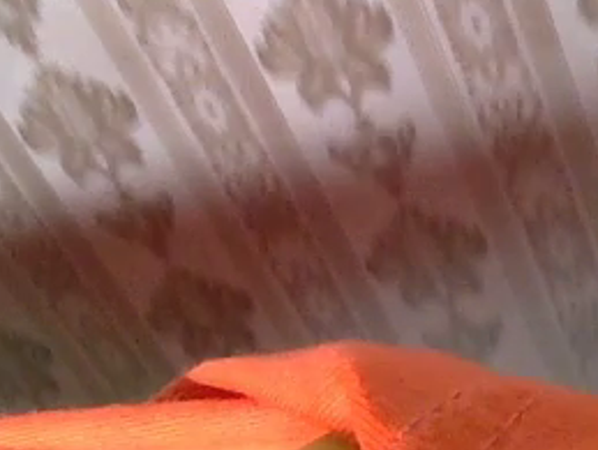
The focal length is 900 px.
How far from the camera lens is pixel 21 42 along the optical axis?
0.455 m

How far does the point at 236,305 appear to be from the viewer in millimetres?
537

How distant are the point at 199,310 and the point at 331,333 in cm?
7.7

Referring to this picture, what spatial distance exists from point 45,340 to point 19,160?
132 millimetres

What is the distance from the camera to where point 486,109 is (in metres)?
0.428

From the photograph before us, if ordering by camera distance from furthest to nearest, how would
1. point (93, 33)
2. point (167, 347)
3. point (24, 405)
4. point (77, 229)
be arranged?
point (24, 405)
point (167, 347)
point (77, 229)
point (93, 33)

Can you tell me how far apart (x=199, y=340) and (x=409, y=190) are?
6.73 inches

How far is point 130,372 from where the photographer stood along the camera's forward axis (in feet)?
1.925

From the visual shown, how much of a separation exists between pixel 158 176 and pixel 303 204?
7.8 cm

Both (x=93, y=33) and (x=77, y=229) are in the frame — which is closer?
(x=93, y=33)

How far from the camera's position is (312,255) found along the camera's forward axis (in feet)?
1.652

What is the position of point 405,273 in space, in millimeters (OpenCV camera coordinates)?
(59, 26, 499)

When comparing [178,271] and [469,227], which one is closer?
[469,227]

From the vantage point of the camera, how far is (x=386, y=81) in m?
0.429

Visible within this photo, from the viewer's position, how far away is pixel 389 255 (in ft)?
1.620

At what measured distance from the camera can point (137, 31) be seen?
0.439 m

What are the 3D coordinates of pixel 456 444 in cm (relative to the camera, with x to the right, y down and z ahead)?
(1.4, 2.0, 8.3)

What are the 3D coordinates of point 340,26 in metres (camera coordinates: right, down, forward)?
(0.019, -0.093, 0.416)

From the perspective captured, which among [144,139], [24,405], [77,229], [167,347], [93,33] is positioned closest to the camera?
[93,33]

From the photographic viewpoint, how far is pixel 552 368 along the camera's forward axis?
0.521 m

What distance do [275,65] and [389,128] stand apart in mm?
64

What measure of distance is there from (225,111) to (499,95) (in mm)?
137
